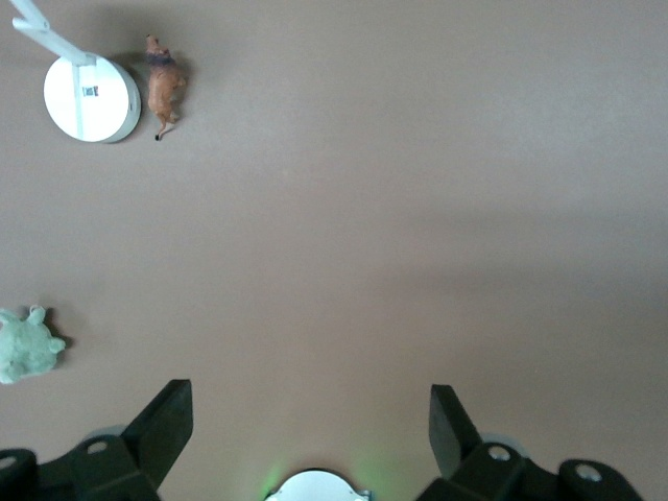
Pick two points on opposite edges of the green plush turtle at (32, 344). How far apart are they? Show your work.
Real size ≈ 10.5 cm
Edges: (32, 307), (32, 374)
Apparent size = 374 - 307 = 67 px
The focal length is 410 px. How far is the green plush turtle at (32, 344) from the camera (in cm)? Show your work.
Depth = focal length × real size / apparent size = 410 × 10.5 / 67 = 64.3 cm
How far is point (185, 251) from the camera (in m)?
0.635
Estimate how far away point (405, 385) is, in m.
0.678
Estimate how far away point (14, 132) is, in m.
0.599
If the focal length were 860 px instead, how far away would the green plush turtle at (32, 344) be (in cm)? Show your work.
Depth = focal length × real size / apparent size = 860 × 10.5 / 67 = 134.8 cm
